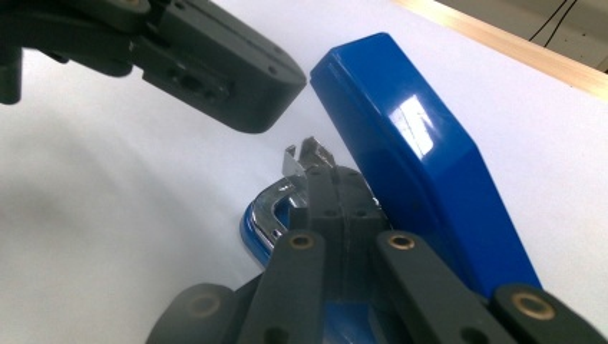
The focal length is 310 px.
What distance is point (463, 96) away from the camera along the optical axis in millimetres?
219

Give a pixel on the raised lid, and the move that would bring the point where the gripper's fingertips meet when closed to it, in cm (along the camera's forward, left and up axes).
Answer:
[423,156], offset (-2.5, -2.5, 1.1)

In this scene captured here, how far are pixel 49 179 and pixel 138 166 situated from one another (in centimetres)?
4.0

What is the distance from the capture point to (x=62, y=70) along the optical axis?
0.204m

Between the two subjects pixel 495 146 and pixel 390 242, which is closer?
pixel 390 242

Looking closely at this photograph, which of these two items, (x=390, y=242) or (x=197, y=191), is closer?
(x=390, y=242)

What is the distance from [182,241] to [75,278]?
0.137 ft

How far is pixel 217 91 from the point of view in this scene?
85 millimetres

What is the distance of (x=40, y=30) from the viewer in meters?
0.062

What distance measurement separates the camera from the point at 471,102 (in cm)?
21.6

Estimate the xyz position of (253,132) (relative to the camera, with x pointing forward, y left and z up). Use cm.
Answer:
(9.7, 1.6, 1.2)

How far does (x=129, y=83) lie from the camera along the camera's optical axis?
0.659 ft

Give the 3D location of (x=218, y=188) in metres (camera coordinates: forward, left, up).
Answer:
(0.155, 0.042, -0.008)

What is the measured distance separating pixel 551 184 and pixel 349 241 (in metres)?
0.162

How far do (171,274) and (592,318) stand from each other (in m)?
0.174

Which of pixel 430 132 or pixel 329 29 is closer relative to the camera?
pixel 430 132

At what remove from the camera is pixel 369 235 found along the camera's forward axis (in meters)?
0.075

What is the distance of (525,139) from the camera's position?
19.6 centimetres
